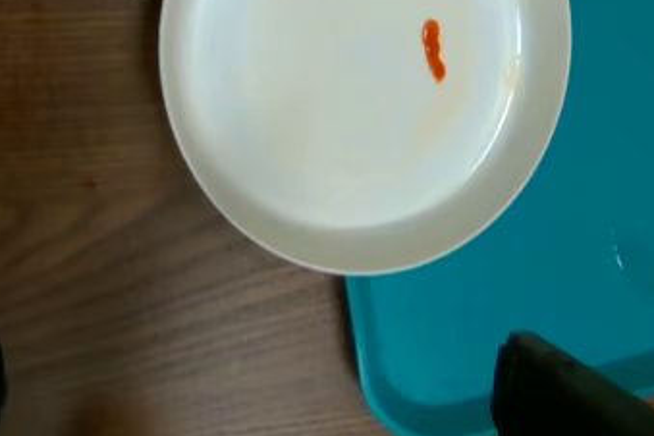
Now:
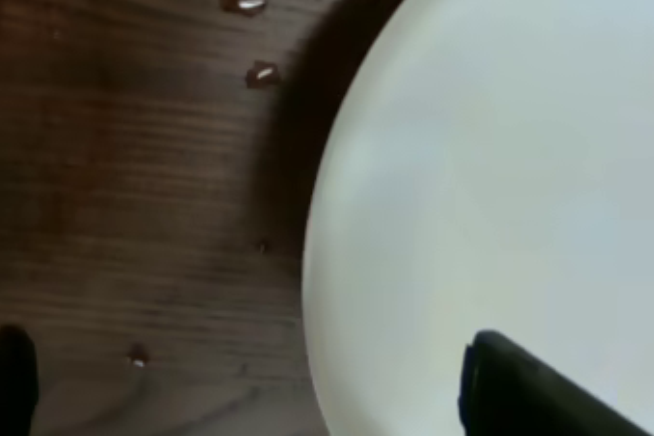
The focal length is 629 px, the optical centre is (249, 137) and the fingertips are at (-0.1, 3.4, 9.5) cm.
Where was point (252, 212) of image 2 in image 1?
[145, 78]
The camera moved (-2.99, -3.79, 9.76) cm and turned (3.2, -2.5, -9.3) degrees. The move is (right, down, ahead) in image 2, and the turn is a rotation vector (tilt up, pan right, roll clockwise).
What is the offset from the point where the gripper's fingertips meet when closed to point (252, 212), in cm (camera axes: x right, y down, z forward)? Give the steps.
Same point in image 1: (145, 78)
Lens distortion: small
Corrected for the turn = (145, 78) rotated by (-3.2, 2.5, 9.3) degrees = (181, 100)
Parallax in y = 100 - 212 = -112 px
Pixels from centre = 100 - 137 = -37 px
Depth = (focal length · move down - pixels from centre · move ahead) / parallax = (629 · (-3.79) - (-37) · 9.76) / (-112) = (-2383.91 - (-361.12)) / (-112) = -2022.79 / (-112) = 18.1 cm
Right of the camera = (x - centre x) · depth / focal length = (252 - 249) · 18.1 / 629 = 0.1 cm
Down from the camera = (y - centre y) · depth / focal length = (212 - 137) · 18.1 / 629 = 2.2 cm
Offset = (right, down, depth) - fingertips = (0.1, 2.2, 18.1) - (-0.1, 3.4, 9.5) = (0.2, -1.2, 8.6) cm
Between the fingers? no
